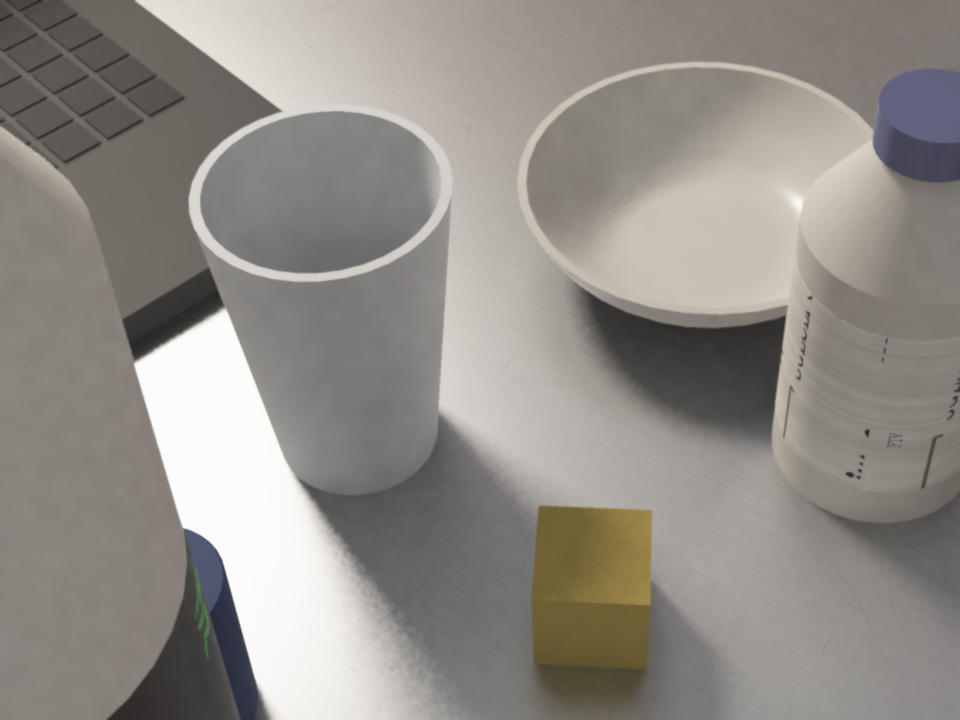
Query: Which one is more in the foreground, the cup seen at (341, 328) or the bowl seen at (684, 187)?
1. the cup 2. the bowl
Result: 1
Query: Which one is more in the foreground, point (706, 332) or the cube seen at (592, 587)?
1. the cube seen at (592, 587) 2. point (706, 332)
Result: 1
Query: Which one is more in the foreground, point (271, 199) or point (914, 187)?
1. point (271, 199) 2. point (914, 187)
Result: 2
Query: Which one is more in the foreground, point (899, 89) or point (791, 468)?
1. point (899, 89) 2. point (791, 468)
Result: 1
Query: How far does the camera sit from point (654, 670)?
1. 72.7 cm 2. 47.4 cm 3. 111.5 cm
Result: 2
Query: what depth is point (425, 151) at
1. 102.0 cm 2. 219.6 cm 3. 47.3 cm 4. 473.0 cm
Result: 3
